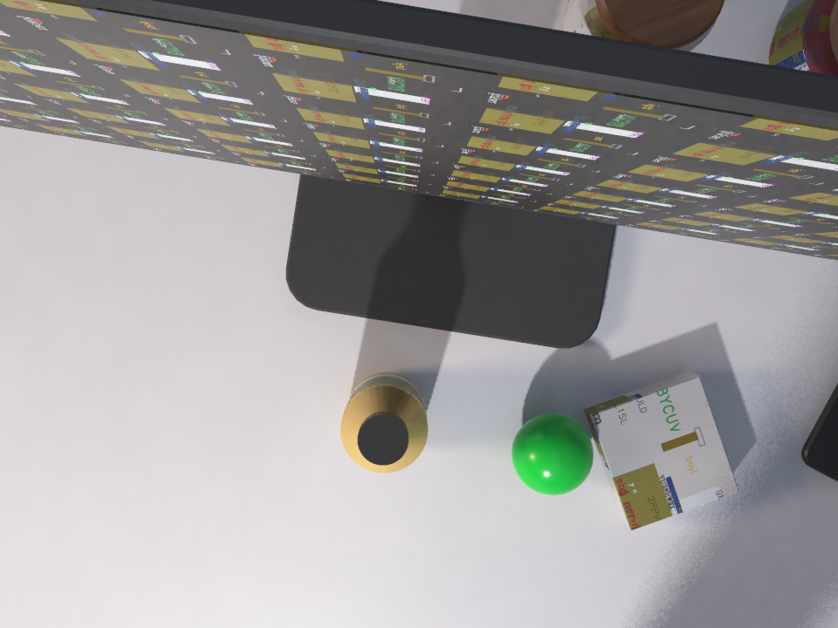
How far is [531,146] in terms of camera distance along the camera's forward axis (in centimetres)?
28.1

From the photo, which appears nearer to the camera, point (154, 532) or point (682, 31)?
point (682, 31)

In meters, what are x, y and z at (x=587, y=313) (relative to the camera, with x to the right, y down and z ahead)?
(0.117, 0.000, 0.675)

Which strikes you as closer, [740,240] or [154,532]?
[740,240]

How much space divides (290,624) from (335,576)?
4.7cm

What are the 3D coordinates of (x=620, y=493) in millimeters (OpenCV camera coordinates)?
(136, 122, 662)

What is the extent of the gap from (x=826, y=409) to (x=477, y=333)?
0.25m

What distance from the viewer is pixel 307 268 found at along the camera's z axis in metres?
0.67

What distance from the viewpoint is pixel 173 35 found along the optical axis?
202mm

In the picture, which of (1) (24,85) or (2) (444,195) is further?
(2) (444,195)

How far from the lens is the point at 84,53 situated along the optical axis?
243mm

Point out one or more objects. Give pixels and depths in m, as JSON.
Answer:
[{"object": "monitor", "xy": [443, 140], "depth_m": 0.300}, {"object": "bottle", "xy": [385, 423], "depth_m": 0.570}]

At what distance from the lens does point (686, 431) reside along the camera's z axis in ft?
2.17

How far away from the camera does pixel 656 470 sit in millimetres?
662

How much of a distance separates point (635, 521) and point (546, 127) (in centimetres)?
47.3

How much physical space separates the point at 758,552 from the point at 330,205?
38.9 cm

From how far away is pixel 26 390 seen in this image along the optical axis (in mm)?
682

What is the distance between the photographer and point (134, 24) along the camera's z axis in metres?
0.20
